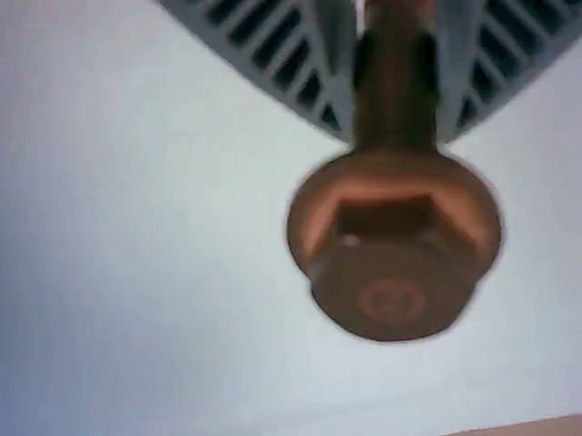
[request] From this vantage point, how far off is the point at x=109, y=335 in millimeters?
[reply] 322
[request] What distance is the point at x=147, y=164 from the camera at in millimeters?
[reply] 360
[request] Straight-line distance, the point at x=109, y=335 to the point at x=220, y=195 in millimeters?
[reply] 139
